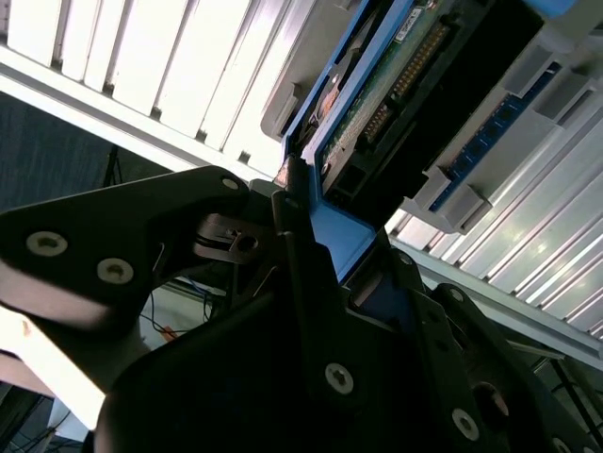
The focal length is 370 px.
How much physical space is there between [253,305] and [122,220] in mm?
34

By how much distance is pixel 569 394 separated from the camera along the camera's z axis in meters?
1.436

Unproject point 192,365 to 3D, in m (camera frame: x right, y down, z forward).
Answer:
(-0.018, 0.023, 0.061)

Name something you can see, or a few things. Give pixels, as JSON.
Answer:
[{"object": "disk", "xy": [378, 109]}]

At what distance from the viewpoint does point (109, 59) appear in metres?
0.283

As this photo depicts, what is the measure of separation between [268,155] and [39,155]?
48.91 inches

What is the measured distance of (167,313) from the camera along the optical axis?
1365 mm

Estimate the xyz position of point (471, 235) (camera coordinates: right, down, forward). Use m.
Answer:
(0.166, 0.011, 0.359)

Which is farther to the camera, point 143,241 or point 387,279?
point 387,279

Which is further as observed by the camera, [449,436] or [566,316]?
[566,316]

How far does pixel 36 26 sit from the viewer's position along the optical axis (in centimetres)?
27.1

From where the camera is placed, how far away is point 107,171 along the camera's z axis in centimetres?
108.0

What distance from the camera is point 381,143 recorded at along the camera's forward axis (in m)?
0.120

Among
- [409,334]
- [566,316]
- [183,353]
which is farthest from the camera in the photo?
[566,316]

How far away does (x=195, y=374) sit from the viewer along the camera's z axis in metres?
0.060

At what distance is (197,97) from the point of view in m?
0.297

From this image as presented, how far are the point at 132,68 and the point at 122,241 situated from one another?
26.3cm

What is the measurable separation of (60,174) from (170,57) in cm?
120.7
